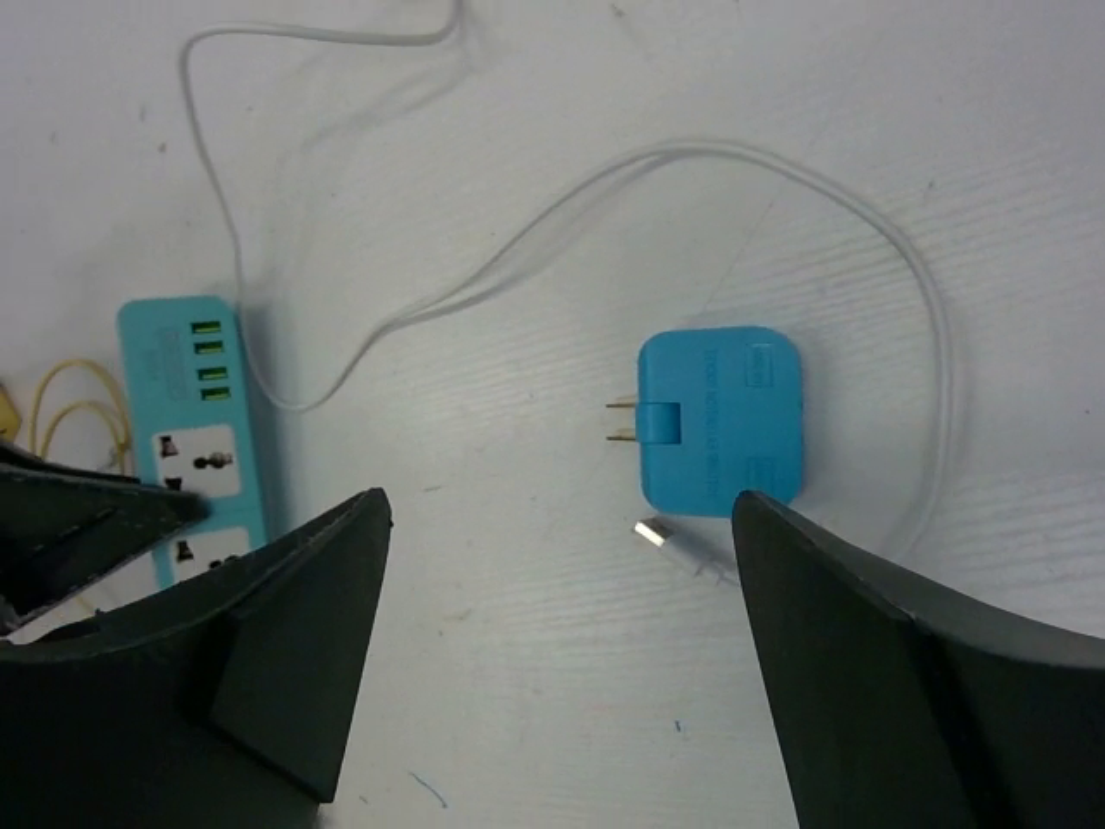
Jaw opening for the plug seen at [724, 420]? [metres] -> About 0.056m
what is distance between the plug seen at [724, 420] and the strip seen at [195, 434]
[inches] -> About 9.5in
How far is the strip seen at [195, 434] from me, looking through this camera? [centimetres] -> About 31.5cm
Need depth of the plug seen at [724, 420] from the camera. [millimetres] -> About 226mm
